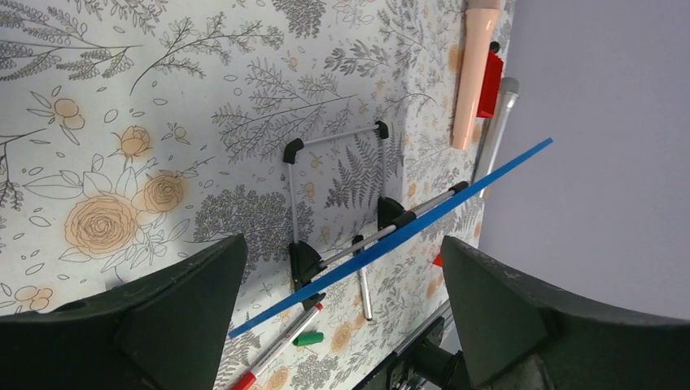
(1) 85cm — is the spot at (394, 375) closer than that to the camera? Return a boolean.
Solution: true
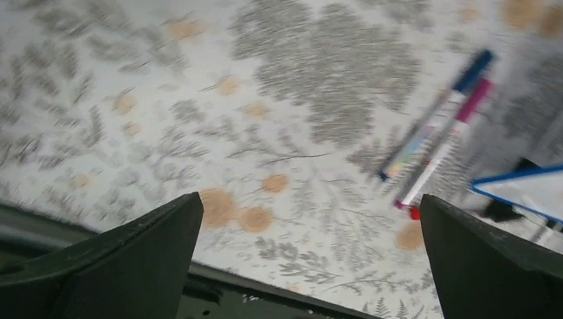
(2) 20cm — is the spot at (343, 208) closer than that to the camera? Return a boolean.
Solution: false
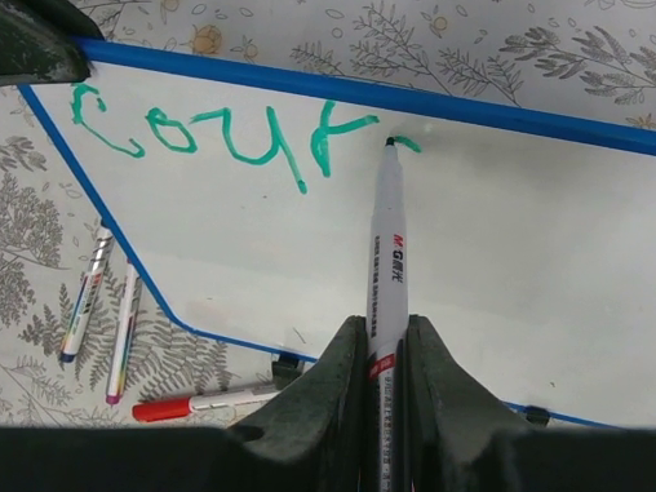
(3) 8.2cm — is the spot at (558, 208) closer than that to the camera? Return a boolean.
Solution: false
